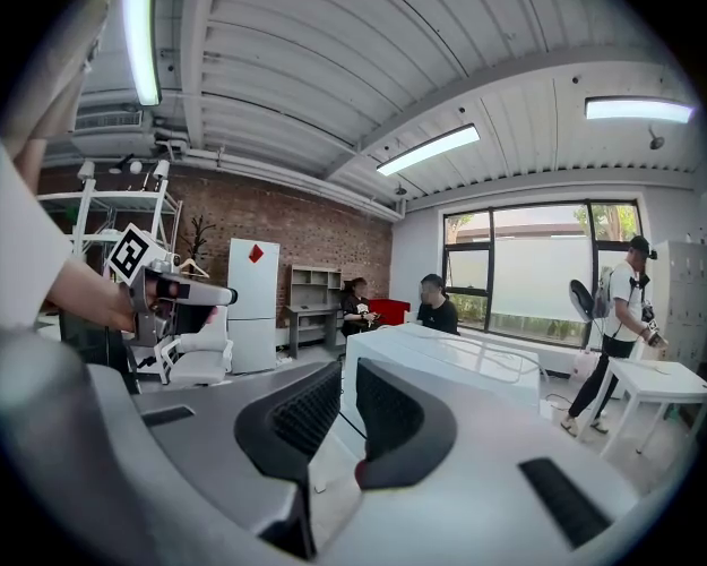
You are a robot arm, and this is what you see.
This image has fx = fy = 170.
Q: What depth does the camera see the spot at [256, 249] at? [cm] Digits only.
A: 171
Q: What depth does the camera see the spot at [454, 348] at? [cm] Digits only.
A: 40
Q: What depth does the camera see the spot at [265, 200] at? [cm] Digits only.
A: 224
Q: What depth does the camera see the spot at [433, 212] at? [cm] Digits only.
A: 315
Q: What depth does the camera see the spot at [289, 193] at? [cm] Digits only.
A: 244
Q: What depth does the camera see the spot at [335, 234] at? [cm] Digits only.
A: 301
